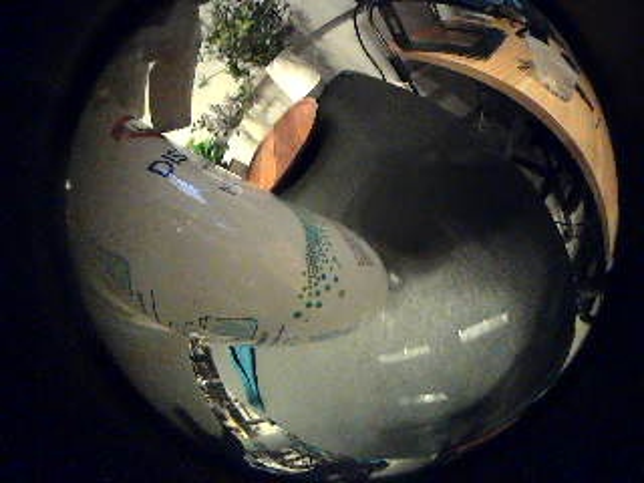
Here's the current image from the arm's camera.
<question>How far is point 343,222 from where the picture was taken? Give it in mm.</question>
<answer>About 182mm</answer>
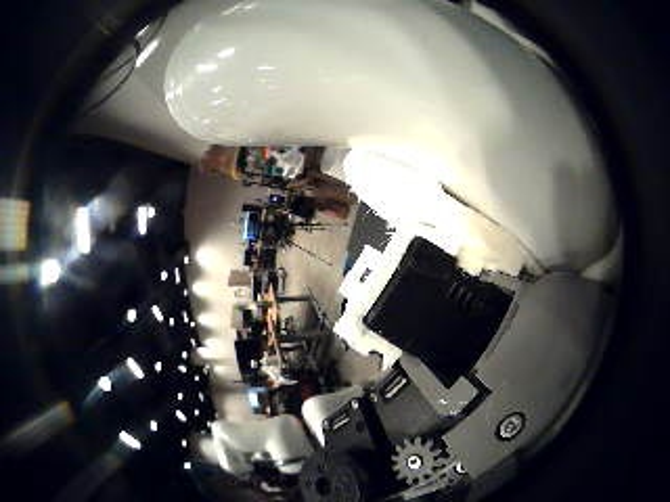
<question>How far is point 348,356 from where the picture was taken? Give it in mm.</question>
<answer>About 1678mm</answer>
